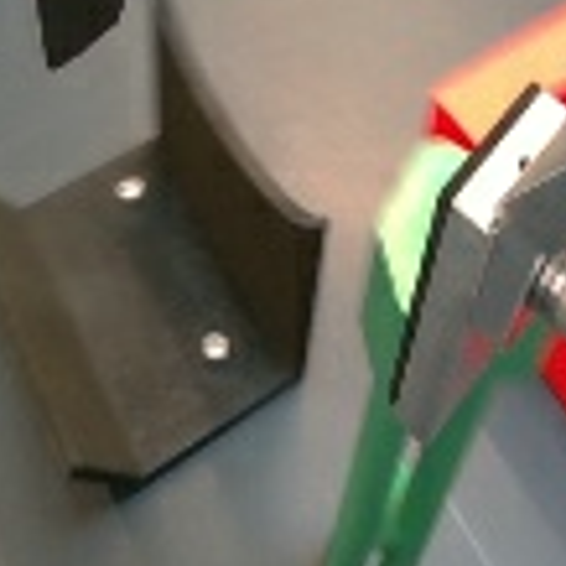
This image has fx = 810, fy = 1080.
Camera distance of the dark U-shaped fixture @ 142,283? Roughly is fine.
349 millimetres

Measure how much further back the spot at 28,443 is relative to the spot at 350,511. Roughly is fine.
73 millimetres

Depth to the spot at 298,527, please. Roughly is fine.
309 millimetres

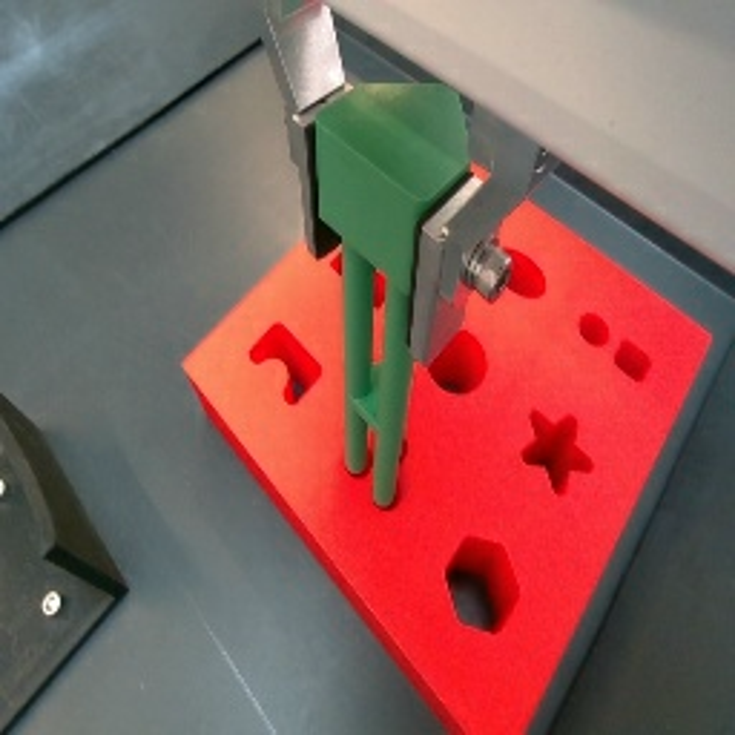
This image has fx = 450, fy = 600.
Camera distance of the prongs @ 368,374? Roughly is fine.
189 millimetres

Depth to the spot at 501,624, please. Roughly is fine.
217 millimetres

